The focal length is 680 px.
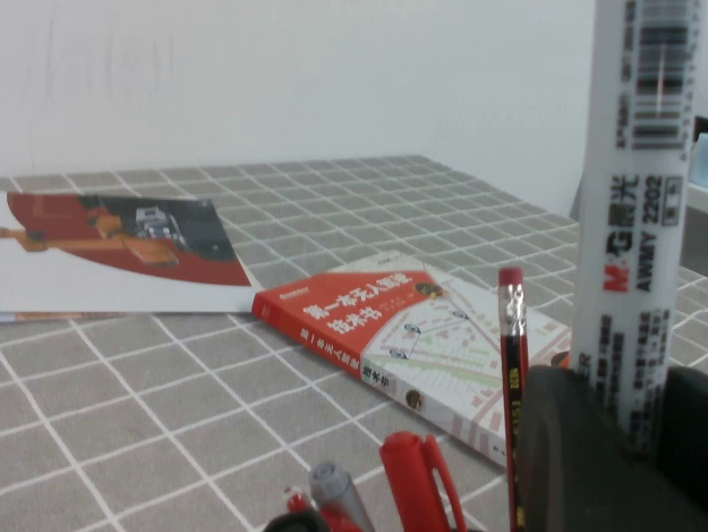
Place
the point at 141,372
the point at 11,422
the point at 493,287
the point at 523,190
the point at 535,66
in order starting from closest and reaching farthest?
the point at 11,422, the point at 141,372, the point at 493,287, the point at 535,66, the point at 523,190

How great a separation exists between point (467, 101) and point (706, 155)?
16.70 inches

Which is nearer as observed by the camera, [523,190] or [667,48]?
[667,48]

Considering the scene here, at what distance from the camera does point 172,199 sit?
2.151 feet

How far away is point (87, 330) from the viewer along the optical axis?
43.0 cm

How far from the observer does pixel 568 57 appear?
1.092m

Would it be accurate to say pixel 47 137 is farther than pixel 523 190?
No

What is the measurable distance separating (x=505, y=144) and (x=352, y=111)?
1.090ft

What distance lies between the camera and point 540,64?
1.059 metres

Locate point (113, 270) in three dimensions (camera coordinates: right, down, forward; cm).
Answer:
(-17.6, 0.3, 50.5)

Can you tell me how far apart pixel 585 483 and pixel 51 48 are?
0.651 m

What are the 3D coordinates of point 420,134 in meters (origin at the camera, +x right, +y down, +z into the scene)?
(0.094, -0.184, 0.965)

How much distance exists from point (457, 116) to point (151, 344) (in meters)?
0.681

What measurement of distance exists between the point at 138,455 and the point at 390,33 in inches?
25.71

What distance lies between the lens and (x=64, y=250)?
519 mm

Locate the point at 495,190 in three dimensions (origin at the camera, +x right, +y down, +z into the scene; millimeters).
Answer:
(180, -97, 879)

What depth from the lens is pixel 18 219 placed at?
0.555 metres

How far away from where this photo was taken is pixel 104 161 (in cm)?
69.2

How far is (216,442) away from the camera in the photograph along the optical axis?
356 millimetres

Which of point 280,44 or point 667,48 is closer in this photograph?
point 667,48

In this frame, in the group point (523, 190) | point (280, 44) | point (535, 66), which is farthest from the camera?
point (523, 190)

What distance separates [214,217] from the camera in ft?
2.085

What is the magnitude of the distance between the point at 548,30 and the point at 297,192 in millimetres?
530
